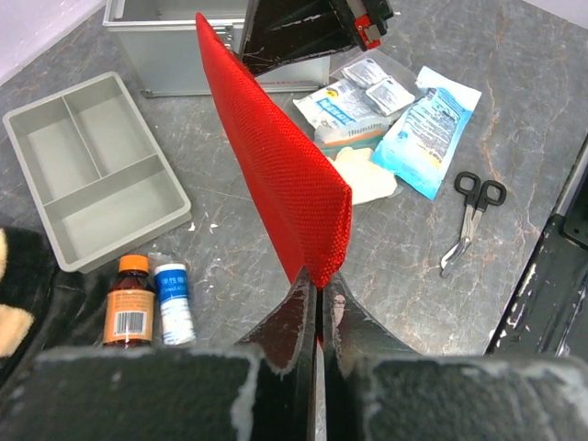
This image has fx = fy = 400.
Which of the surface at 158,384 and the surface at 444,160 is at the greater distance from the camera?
the surface at 444,160
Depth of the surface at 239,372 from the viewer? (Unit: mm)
about 33mm
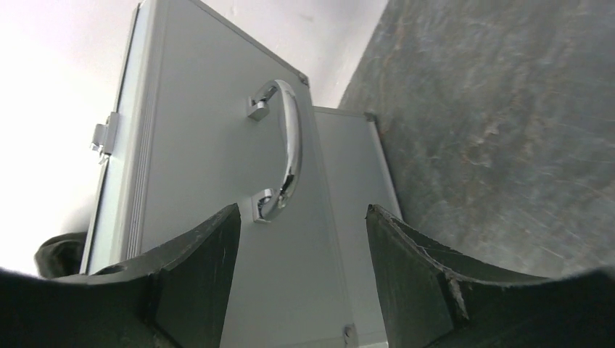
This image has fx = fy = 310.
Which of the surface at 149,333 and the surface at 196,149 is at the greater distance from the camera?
the surface at 196,149
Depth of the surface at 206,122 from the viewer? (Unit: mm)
about 186mm
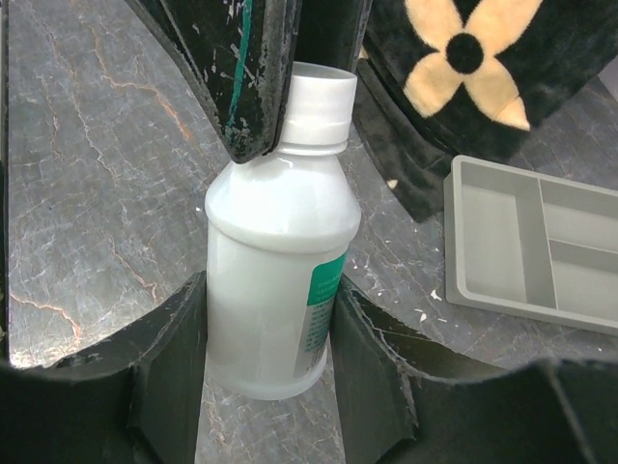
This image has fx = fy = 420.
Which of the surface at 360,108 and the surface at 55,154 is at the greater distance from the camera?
the surface at 360,108
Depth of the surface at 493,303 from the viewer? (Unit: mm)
about 350mm
